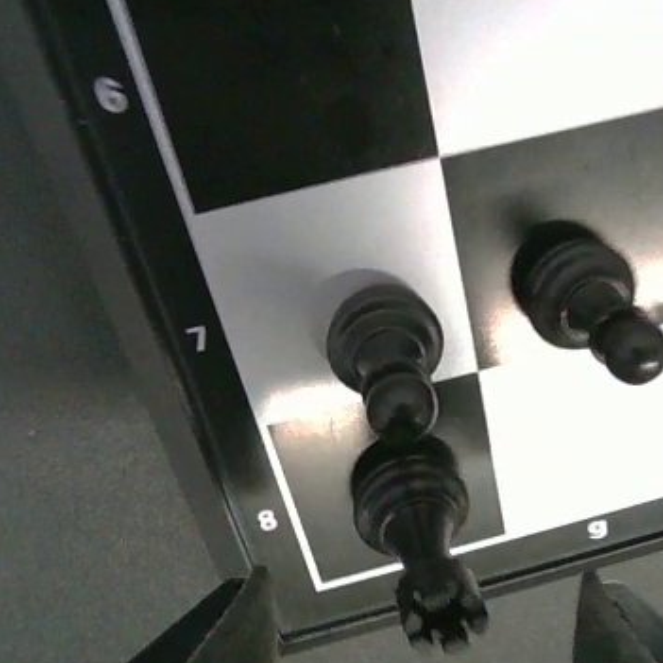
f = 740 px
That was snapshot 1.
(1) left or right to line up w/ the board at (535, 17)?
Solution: right
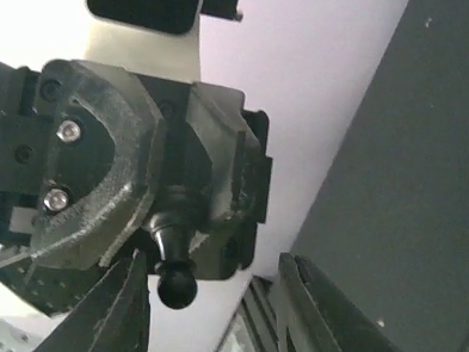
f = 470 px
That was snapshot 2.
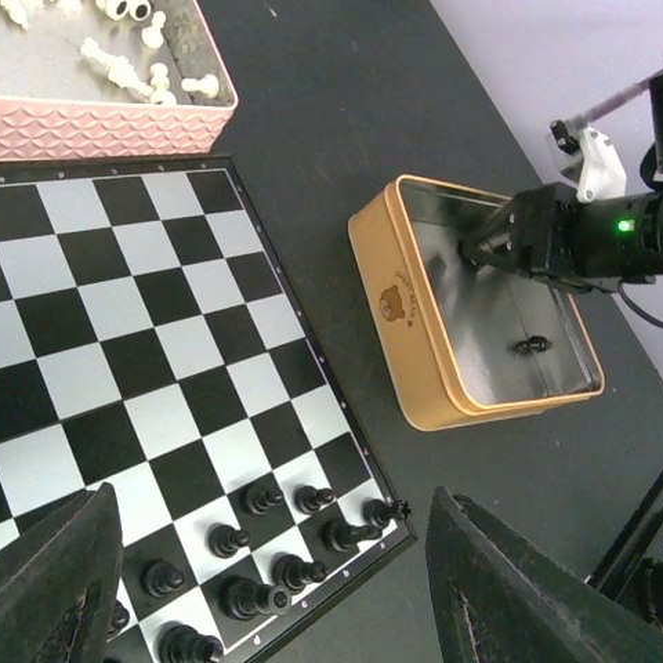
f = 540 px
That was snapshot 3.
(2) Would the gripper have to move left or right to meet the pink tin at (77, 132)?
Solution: left
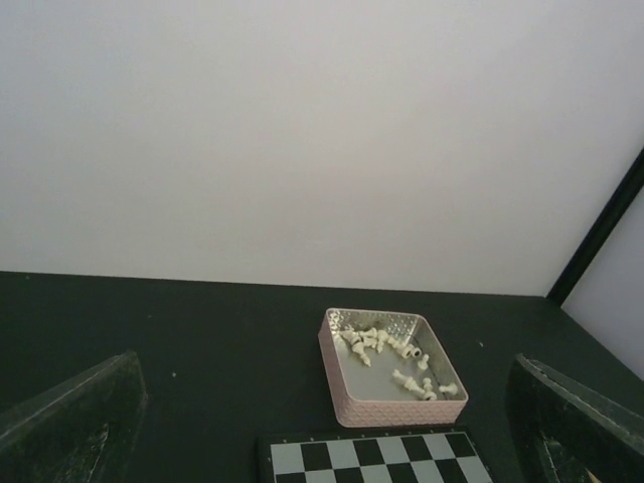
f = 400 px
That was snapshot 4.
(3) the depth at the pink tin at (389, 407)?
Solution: 18.9 inches
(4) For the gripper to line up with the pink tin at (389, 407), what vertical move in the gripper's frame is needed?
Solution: down by 12.5 inches
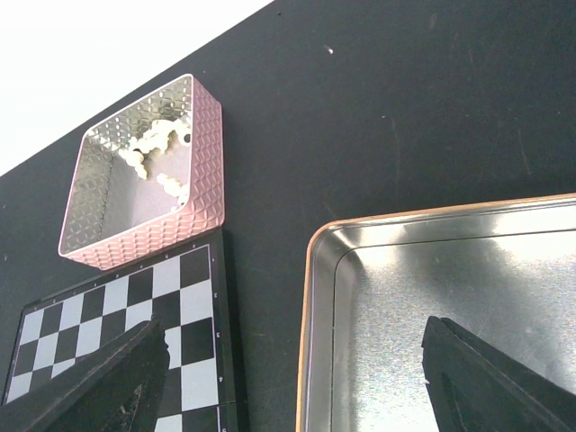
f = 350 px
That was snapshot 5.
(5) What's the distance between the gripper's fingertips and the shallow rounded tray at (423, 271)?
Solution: 6.5 inches
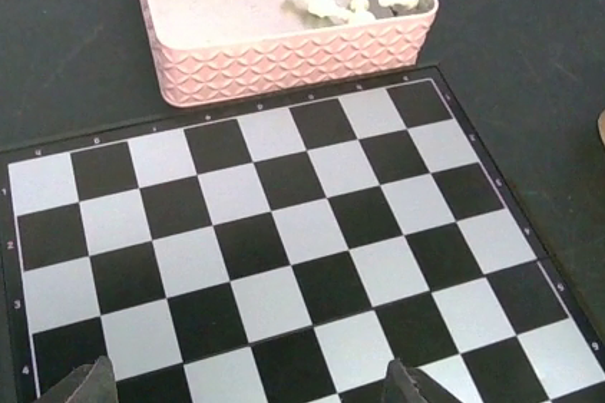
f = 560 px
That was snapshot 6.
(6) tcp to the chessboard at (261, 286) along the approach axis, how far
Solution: 6.2 inches
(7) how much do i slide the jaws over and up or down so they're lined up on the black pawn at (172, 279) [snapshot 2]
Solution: left by 0.3 inches, up by 0.1 inches
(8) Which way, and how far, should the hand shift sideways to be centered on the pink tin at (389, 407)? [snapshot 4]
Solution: right by 3.0 inches
